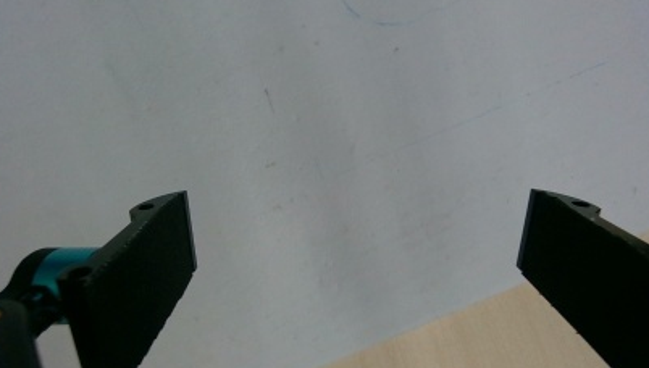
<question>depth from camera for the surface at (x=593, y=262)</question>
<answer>Approx. 75 millimeters</answer>
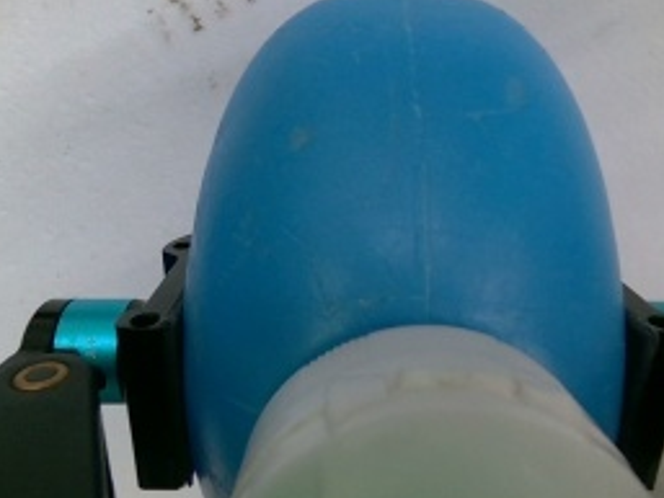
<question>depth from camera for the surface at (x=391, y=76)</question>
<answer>Approx. 81 millimeters</answer>
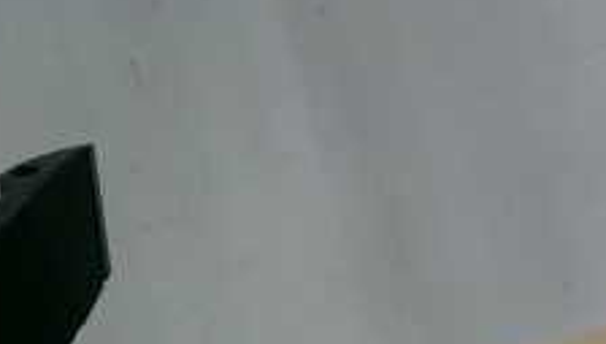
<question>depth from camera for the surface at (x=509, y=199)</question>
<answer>Approx. 268 millimeters</answer>
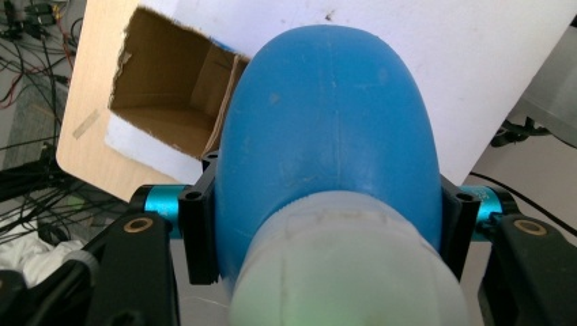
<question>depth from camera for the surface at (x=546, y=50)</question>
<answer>Approx. 350 millimeters</answer>
